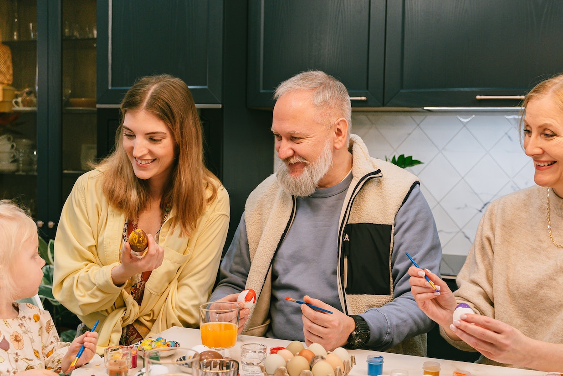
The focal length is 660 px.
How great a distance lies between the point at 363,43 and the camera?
295 centimetres

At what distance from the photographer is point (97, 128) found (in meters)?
3.12

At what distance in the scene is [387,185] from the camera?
6.95 feet

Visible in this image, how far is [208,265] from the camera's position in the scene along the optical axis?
2164 mm

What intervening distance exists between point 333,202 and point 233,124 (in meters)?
0.95

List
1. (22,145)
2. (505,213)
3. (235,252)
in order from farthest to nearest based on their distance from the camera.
1. (22,145)
2. (235,252)
3. (505,213)

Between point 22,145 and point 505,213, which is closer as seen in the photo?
point 505,213

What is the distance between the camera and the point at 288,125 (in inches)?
83.3

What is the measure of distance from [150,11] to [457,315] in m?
2.10

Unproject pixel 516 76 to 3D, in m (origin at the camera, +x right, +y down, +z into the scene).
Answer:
(0.98, -0.46, 2.74)

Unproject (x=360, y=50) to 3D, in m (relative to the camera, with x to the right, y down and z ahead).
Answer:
(0.36, -0.62, 2.95)

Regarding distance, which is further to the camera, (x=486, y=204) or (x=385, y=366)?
(x=486, y=204)

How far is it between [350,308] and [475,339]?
0.64 meters

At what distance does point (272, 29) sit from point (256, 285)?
4.68 feet

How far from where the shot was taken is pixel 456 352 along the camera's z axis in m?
2.79

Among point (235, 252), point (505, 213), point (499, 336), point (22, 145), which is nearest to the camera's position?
point (499, 336)

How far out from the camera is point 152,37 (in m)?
2.96

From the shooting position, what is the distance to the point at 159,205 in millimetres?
2264

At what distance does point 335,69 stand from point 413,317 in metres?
1.44

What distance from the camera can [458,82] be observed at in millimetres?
2825

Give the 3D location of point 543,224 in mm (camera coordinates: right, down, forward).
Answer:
(721, 100, 1795)

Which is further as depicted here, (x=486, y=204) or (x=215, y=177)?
(x=486, y=204)

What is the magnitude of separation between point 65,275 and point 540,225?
146 cm
